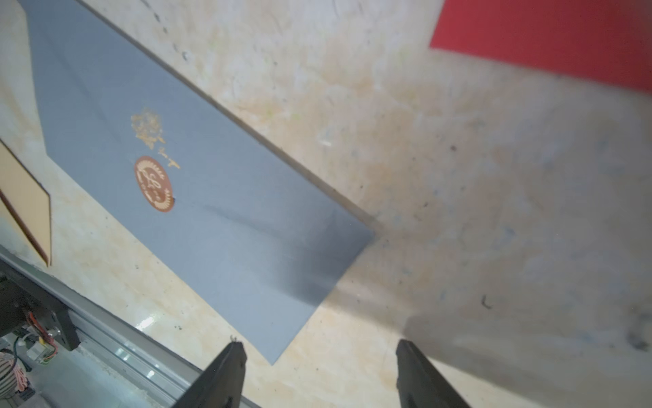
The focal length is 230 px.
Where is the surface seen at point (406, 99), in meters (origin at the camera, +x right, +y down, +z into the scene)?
(0.026, -0.033, 0.069)

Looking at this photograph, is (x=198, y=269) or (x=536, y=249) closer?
(x=536, y=249)

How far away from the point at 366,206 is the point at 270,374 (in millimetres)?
125

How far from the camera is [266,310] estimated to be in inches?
5.03

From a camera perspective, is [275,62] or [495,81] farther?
[275,62]

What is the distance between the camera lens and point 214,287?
0.140 m

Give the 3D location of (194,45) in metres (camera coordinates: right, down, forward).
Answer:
(-0.051, -0.064, 0.092)

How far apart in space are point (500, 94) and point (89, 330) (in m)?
0.392

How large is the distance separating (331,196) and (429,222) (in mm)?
36

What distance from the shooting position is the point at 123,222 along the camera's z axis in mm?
156

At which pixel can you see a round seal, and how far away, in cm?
[155, 184], 13.0 cm

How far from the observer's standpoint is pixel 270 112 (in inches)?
3.48

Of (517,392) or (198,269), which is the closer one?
(517,392)

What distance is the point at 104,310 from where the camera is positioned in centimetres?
23.2

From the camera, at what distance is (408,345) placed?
3.48 inches

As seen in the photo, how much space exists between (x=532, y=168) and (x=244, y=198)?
0.105m

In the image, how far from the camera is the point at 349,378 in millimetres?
120

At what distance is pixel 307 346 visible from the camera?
0.408ft
